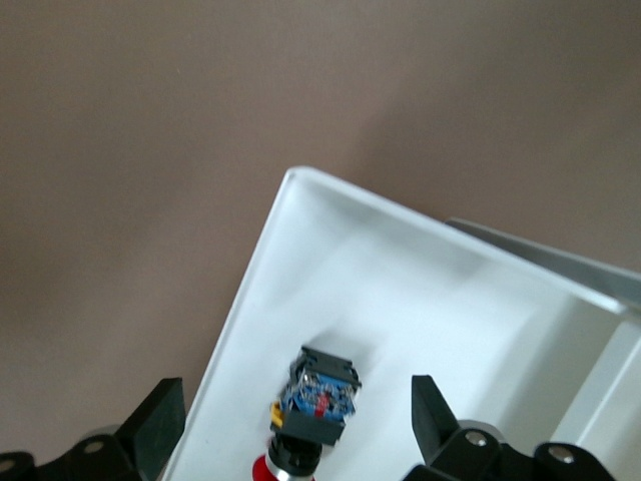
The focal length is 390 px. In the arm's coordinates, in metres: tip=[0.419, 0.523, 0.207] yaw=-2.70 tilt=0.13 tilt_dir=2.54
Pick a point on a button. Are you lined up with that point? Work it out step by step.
Button: at (318, 400)
Going straight down, the gripper lands at: (295, 323)
Offset right in the image ≈ 0.011 m
Offset up in the image ≈ -0.027 m
Image right, in the arm's axes = (cos(yaw), sin(yaw)) = (cos(-2.70), sin(-2.70)) = (-0.904, -0.427)
Image up, in the arm's axes = (-sin(yaw), cos(yaw)) = (0.427, -0.904)
Move = offset right × image right + offset up × image up = 0.011 × (-0.904, -0.427) + (-0.027) × (0.427, -0.904) = (-0.021, 0.020) m
New position = tip + move = (0.419, 0.523) + (-0.021, 0.020) = (0.398, 0.543) m
Length of the move = √((-0.021)² + 0.020²) = 0.029 m
Lined up (within 0.02 m)? 0.029 ≥ 0.02, so no
